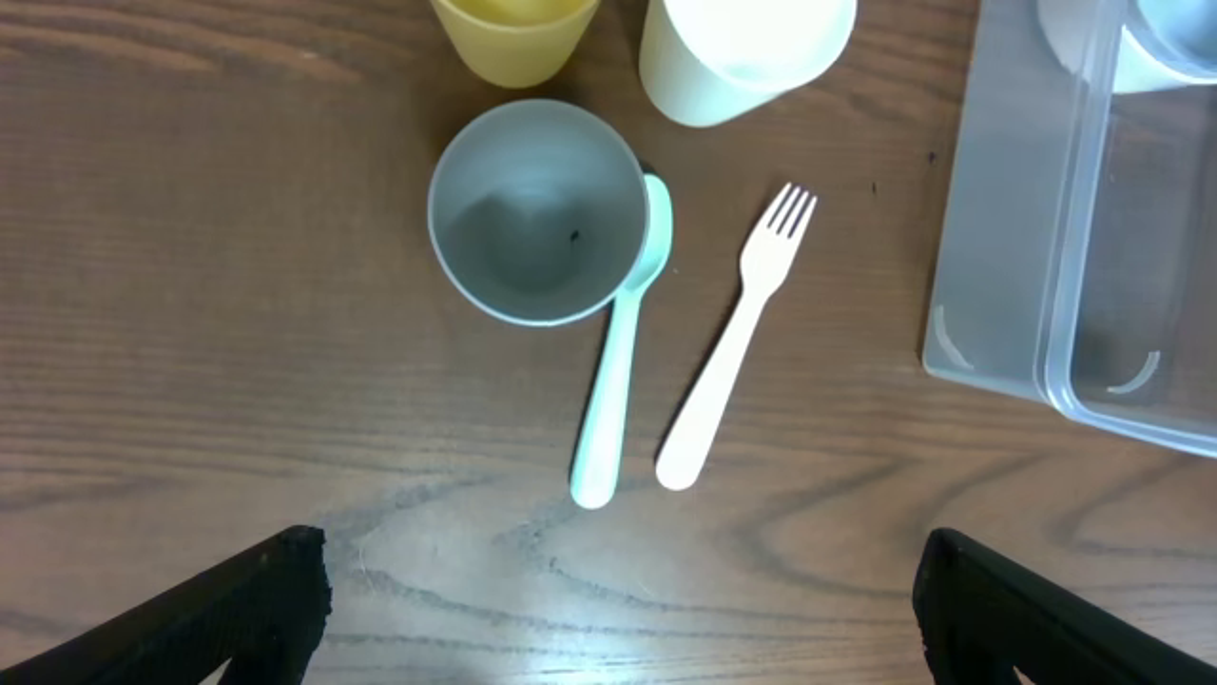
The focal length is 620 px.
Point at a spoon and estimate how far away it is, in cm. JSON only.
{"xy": [601, 436], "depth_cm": 29.9}
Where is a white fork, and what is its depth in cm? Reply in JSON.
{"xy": [774, 238], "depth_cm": 31.0}
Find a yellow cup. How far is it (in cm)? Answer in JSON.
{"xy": [514, 37], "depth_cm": 21.8}
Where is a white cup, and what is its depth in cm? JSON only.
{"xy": [733, 50], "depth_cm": 22.1}
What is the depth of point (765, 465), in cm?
31.9
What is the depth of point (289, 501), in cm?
28.0
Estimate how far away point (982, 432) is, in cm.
33.9
